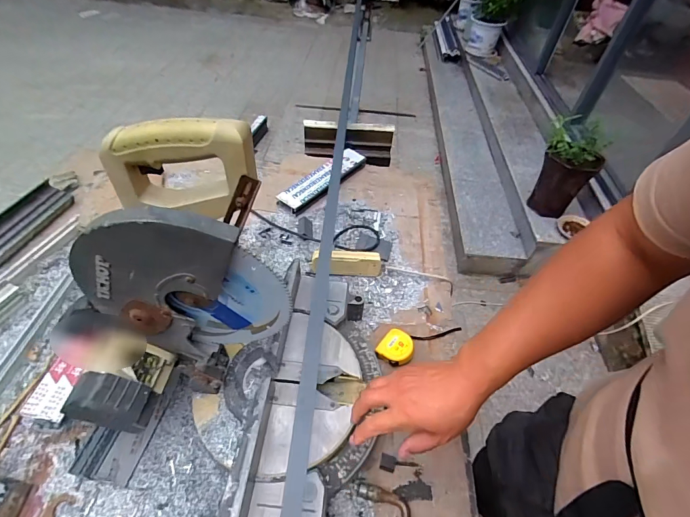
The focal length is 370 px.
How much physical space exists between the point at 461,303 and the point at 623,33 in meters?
1.540

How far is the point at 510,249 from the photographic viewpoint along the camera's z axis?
5.812 ft

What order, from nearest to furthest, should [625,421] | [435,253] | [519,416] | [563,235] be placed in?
[625,421] < [519,416] < [435,253] < [563,235]

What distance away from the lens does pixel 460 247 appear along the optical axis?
199.2 cm

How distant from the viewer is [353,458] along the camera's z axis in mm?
584

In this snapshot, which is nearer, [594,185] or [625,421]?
[625,421]

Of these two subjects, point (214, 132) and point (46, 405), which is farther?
point (46, 405)

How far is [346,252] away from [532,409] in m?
0.574

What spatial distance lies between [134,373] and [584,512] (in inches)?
21.19

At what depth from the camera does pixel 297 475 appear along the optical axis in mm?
588

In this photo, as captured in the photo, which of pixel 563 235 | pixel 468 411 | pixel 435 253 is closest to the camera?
pixel 468 411

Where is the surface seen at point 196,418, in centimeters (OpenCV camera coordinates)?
(-24.3, 26.2, 60.4)

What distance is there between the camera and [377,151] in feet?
4.161

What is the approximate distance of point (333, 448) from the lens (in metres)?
0.574

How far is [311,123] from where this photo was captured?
3.942 ft

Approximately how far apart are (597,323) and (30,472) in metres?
0.843

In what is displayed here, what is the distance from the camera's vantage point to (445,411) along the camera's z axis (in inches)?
17.50

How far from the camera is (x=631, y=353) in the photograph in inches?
24.58

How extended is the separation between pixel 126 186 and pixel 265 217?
1.908 ft

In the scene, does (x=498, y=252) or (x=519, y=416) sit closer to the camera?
(x=519, y=416)

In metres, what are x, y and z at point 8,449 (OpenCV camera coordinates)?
(-0.550, 0.313, 0.604)

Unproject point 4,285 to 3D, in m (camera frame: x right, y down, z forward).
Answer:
(-0.719, 0.058, 0.780)

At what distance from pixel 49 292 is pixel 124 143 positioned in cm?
61.2
